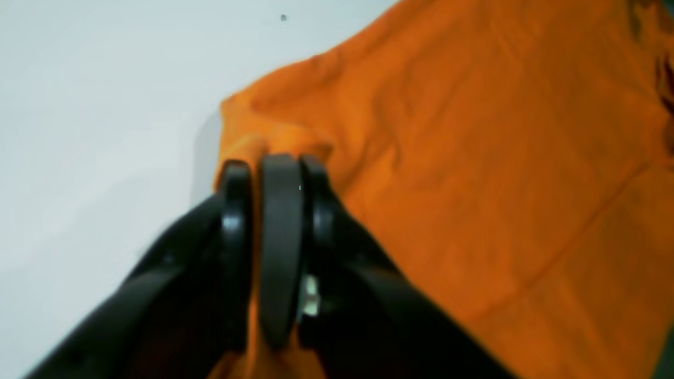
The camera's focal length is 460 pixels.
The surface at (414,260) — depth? Approximately 215 millimetres.
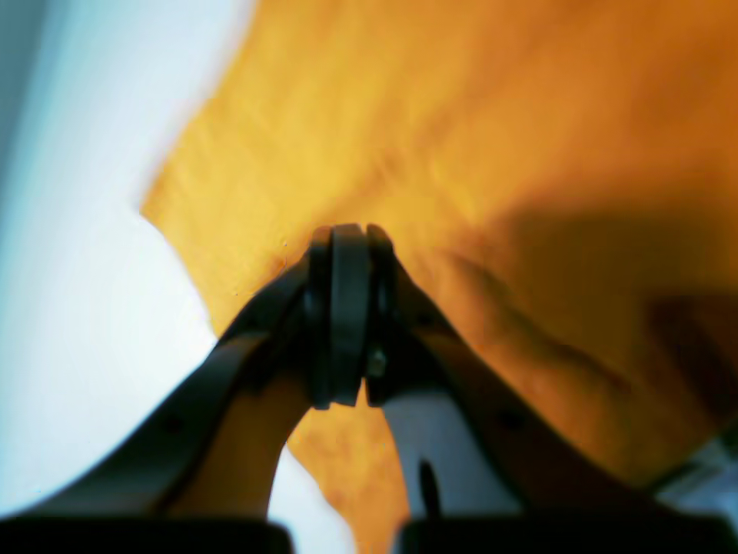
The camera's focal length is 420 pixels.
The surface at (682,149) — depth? Approximately 99 millimetres.
